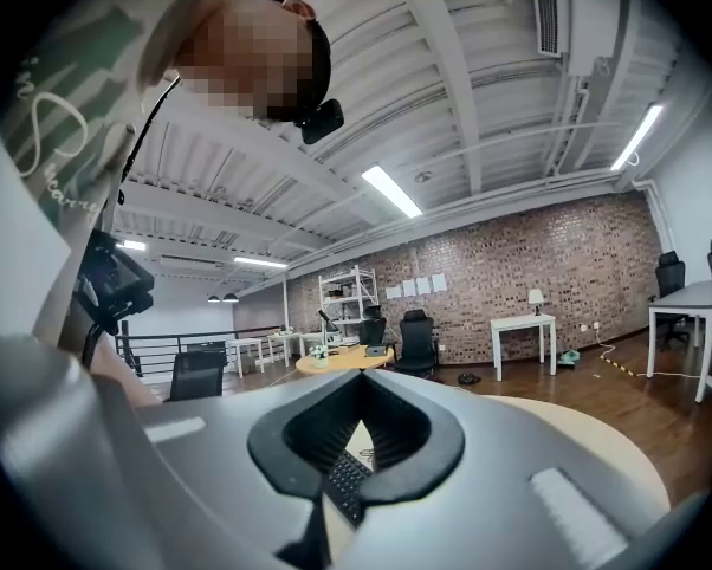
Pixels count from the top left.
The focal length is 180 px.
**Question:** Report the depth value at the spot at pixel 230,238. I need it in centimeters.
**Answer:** approximately 333.3 cm

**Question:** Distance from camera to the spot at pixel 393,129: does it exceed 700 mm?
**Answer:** yep

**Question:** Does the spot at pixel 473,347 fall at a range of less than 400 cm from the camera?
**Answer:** yep

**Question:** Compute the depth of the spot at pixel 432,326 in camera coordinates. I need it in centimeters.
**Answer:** approximately 233.4 cm

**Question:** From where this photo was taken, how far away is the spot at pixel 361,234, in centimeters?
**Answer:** approximately 311.2 cm

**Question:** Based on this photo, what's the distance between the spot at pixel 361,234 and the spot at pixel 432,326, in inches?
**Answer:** approximately 76.4 in

